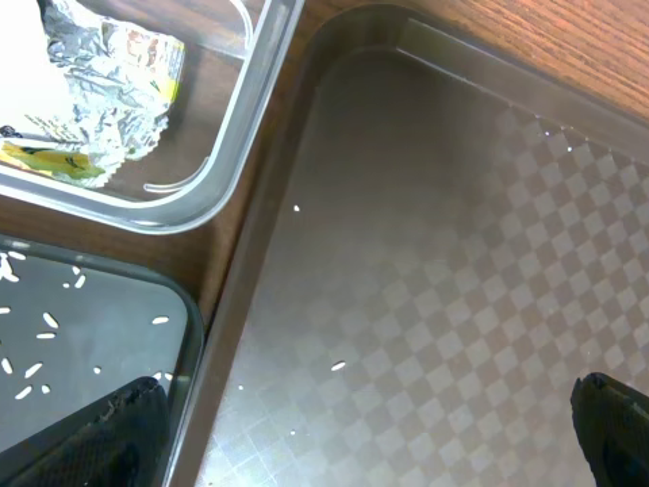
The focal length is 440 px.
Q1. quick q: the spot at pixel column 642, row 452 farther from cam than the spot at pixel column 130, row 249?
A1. No

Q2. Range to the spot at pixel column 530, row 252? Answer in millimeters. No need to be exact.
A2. 232

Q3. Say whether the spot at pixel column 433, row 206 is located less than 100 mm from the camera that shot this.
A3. No

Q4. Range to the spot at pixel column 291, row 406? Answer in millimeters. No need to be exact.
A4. 206

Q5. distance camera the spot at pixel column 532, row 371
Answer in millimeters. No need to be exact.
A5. 231

